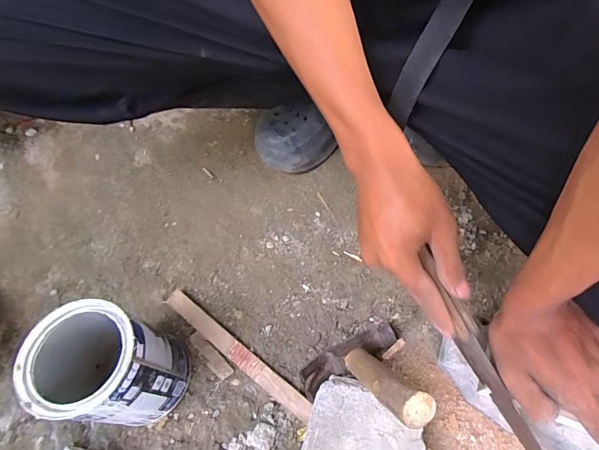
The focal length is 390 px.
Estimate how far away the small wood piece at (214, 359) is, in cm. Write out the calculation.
Endpoints: (191, 334), (228, 377)
Actual size ≈ 7.1 cm
Size in the image = √((228 - 191)² + (377 - 334)²) = 57 px
Depth = focal length × actual size / size in the image = 390 × 7.1 / 57 = 48.6 cm
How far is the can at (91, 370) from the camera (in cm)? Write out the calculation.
Endpoints: (13, 362), (190, 362)
Actual size ≈ 19.1 cm
Size in the image = 190 - 13 = 177 px
Depth = focal length × actual size / size in the image = 390 × 19.1 / 177 = 42.1 cm
